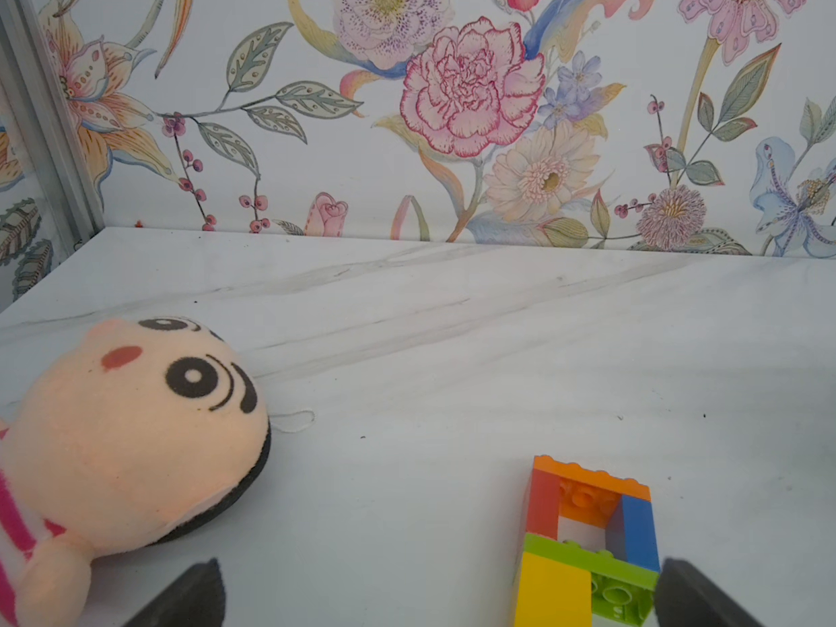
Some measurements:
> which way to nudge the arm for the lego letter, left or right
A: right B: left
A
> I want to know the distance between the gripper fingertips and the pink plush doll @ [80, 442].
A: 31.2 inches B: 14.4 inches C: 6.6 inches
C
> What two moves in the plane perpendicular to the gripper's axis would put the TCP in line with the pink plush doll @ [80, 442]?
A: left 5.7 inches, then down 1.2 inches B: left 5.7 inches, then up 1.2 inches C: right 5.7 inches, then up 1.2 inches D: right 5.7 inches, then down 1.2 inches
A
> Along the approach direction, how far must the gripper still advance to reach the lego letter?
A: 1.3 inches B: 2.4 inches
B
